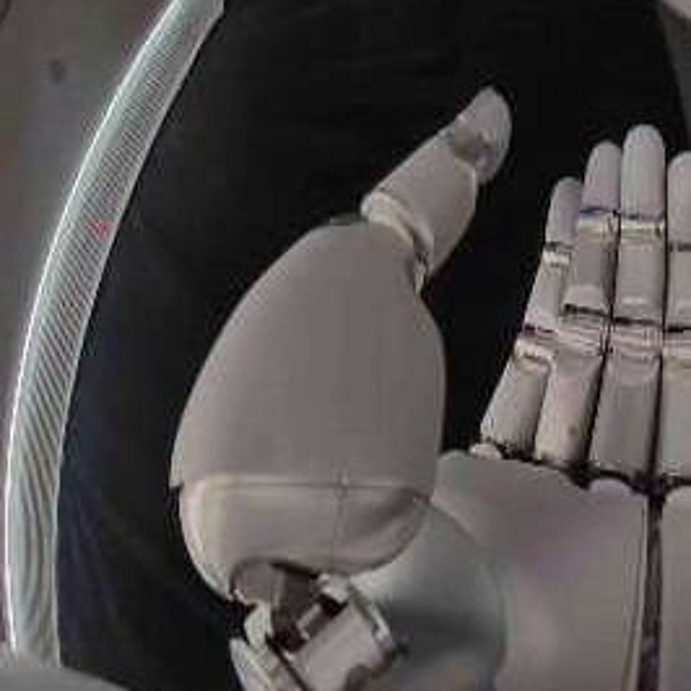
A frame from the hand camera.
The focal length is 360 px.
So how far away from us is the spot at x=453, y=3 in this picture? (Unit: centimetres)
Around 72.6 centimetres.
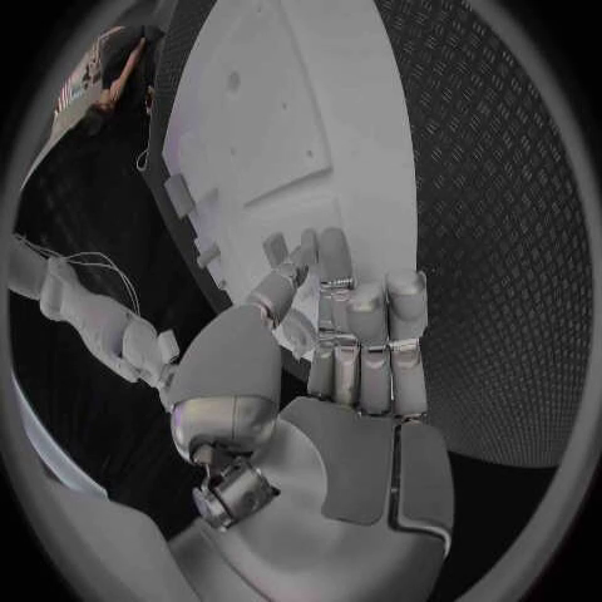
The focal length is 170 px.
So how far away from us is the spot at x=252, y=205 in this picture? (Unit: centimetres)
Around 15.8 centimetres.
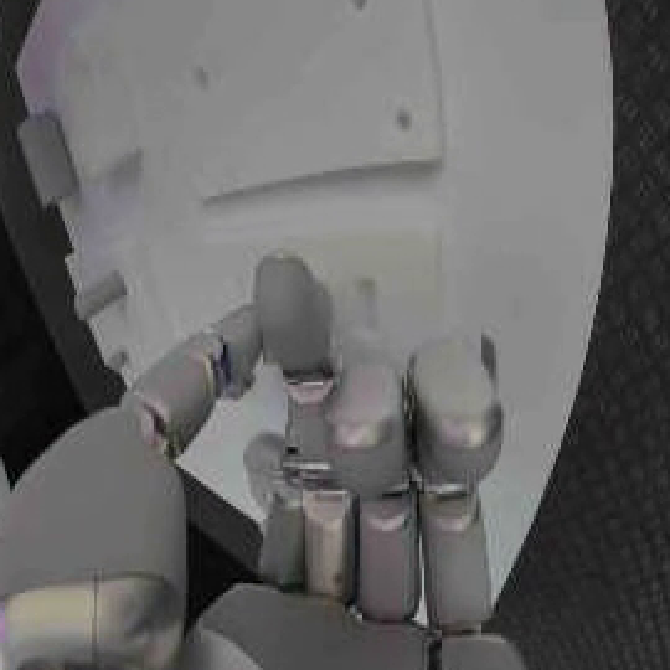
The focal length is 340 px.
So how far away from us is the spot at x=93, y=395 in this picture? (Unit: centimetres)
Around 44.7 centimetres.
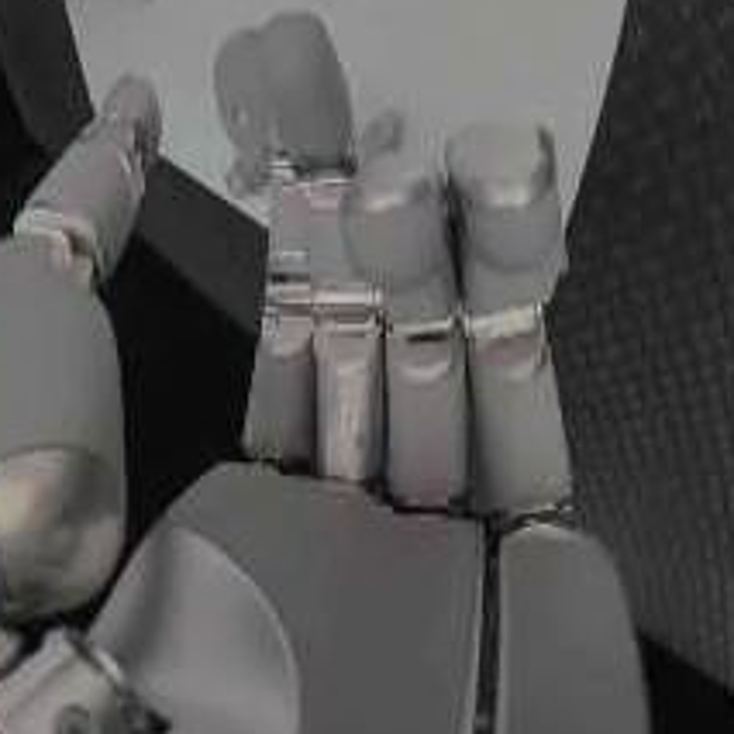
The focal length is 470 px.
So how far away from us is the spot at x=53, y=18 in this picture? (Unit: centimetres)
Around 29.2 centimetres.
